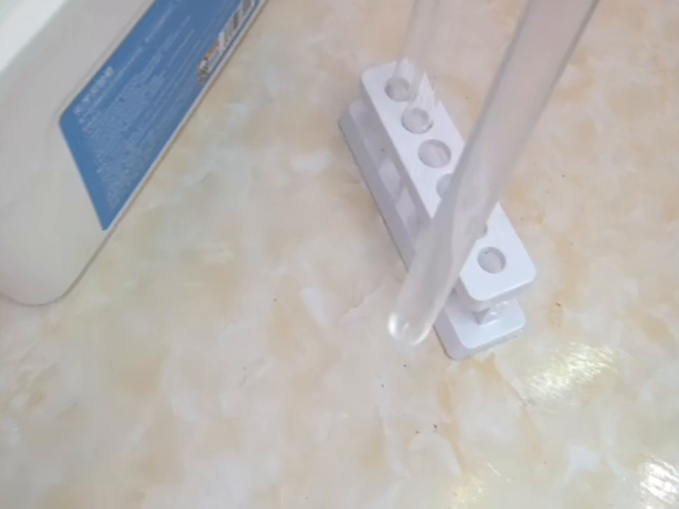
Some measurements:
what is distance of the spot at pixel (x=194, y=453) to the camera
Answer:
approx. 0.324 m
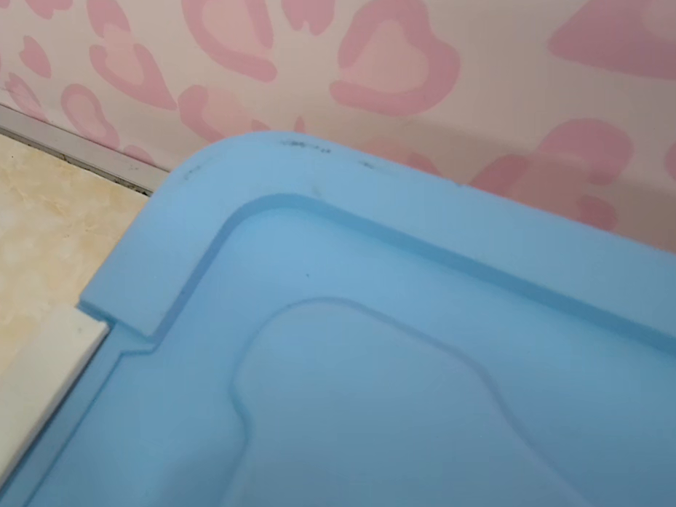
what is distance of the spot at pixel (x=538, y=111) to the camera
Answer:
approx. 0.248 m
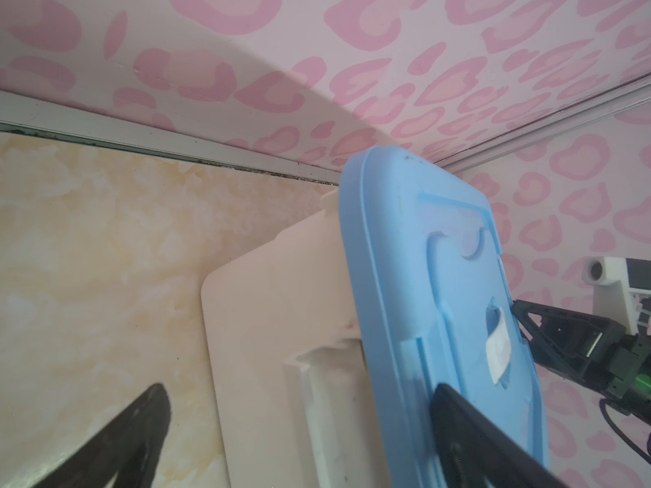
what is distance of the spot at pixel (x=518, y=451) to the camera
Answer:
approx. 0.069 m
